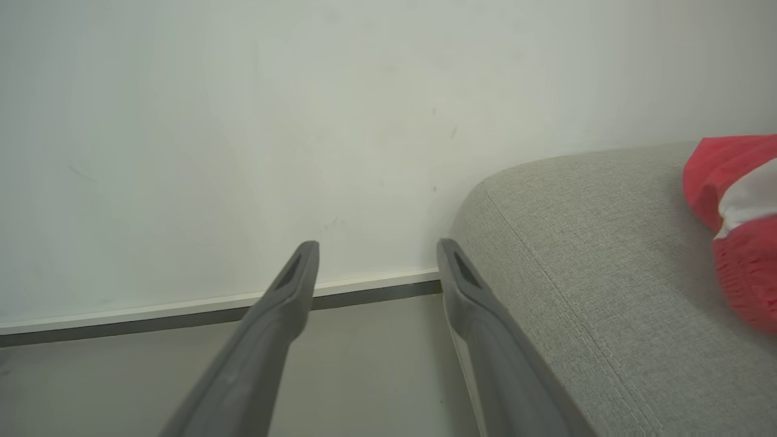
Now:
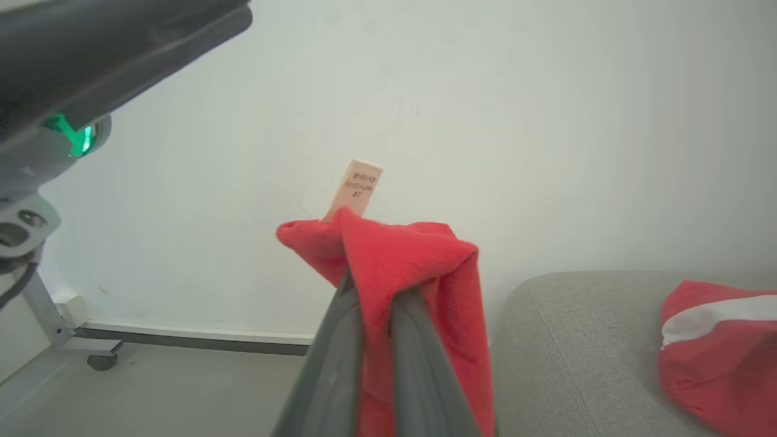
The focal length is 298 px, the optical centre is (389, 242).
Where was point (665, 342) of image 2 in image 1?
[730, 224]
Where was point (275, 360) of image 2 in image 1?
[193, 335]
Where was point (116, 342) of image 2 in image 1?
out of view
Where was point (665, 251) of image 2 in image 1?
[643, 125]
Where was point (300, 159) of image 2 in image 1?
[125, 42]
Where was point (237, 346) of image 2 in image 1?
[141, 326]
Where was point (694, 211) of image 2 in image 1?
[679, 66]
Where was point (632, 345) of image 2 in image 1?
[651, 239]
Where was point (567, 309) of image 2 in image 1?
[544, 204]
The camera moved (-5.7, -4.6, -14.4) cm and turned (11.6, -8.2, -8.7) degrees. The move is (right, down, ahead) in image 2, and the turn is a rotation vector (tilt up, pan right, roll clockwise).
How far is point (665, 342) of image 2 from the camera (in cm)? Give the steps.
Same point in image 1: (730, 224)
Lens distortion: too large to triangulate
Depth by eye ≈ 25.4 cm
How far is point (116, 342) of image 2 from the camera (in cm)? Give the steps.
Same point in image 1: out of view, so can't triangulate
Depth by eye ≈ 71.2 cm
